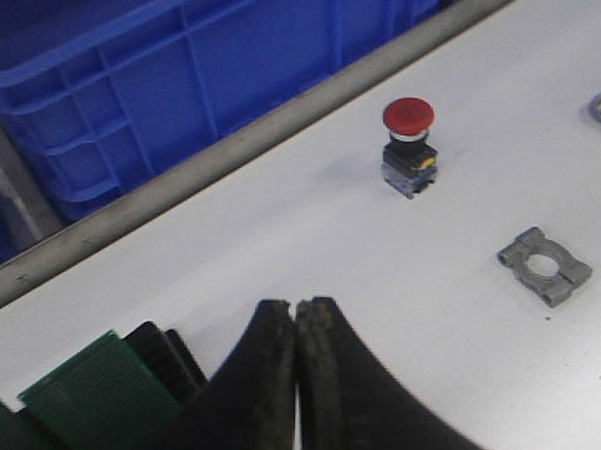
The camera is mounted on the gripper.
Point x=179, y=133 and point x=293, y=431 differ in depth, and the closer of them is point x=293, y=431.
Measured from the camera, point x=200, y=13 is 430 mm away.
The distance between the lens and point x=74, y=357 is 333 mm.
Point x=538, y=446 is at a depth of 371 mm.
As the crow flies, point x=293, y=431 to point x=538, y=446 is 325 mm.
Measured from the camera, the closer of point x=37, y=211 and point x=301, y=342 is point x=301, y=342.
